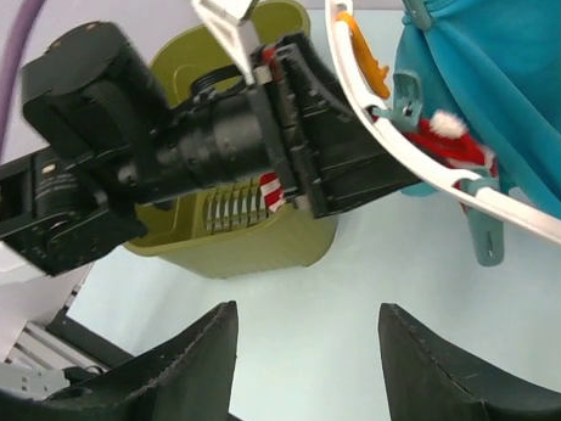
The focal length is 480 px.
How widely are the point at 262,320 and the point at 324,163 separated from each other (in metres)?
0.390

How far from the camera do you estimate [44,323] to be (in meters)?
0.774

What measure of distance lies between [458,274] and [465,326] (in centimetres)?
6.1

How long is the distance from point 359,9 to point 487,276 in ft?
1.515

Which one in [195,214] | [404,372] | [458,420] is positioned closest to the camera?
[458,420]

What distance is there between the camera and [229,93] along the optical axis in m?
0.298

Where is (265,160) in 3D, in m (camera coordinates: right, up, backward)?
(-0.012, 0.034, -0.304)

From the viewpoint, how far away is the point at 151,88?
283 millimetres

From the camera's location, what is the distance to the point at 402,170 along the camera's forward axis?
0.959 feet

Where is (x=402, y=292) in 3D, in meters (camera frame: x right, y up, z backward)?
(0.139, -0.093, -0.584)

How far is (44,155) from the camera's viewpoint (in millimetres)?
320

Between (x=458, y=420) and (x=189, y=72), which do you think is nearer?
(x=458, y=420)

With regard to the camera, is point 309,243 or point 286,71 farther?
point 309,243

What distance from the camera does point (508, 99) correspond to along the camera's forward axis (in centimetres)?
29.4

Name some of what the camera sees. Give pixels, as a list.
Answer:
- teal clip (481, 225)

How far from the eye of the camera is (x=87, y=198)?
309mm

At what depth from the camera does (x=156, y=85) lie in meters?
0.290

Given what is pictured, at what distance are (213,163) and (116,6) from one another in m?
0.665
